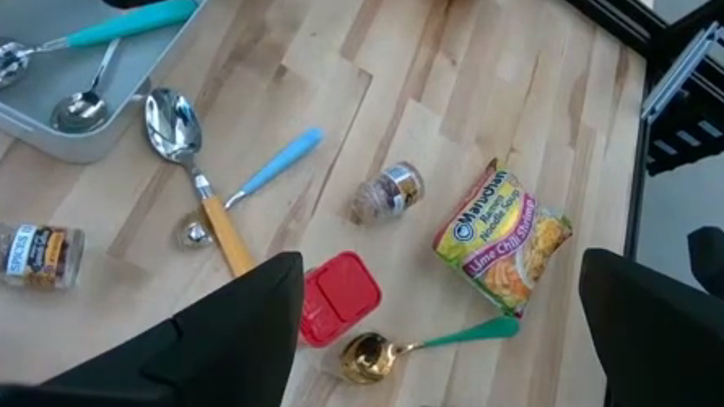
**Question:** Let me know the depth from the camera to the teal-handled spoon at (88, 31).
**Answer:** 0.425 m

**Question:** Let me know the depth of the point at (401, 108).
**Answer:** 0.543 m

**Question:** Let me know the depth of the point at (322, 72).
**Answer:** 0.518 m

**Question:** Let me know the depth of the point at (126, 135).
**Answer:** 0.430 m

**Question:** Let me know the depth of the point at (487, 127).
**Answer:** 0.582 m

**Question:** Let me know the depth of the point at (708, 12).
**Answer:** 0.645 m

